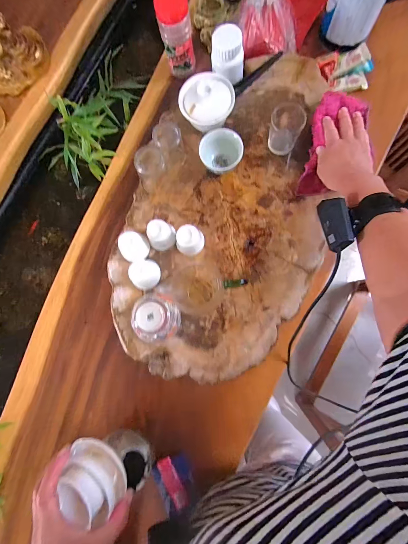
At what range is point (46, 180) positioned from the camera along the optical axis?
25.72 inches

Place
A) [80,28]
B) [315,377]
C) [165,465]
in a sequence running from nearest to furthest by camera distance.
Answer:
1. [165,465]
2. [80,28]
3. [315,377]

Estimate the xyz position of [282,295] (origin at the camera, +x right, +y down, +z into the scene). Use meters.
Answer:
(0.134, 0.041, 0.442)

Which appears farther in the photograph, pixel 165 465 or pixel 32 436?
pixel 32 436

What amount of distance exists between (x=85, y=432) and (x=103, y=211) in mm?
435

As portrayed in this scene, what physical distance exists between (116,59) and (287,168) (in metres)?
0.61

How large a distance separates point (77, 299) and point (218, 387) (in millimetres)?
330

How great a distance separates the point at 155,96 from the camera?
1.857 ft

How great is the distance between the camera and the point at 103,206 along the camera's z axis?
0.55 metres

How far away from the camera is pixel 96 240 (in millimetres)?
543

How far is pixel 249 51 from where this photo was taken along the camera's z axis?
0.51 metres

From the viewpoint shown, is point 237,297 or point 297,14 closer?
point 237,297

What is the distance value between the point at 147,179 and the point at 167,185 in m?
0.04

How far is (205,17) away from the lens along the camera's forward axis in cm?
56.7

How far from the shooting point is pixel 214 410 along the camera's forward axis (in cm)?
47.7

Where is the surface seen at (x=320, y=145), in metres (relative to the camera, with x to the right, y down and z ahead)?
(0.205, -0.223, 0.457)

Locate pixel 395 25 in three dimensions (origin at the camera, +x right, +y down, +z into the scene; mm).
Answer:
(395, -507, 533)

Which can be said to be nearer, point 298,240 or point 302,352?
point 298,240

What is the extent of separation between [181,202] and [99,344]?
322 millimetres

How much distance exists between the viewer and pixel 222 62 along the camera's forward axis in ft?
1.55

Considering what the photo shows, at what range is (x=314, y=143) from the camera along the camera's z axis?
0.47 m

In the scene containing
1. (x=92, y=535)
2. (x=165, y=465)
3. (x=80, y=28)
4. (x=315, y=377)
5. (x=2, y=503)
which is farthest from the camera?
(x=315, y=377)

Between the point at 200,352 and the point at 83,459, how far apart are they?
0.686 feet
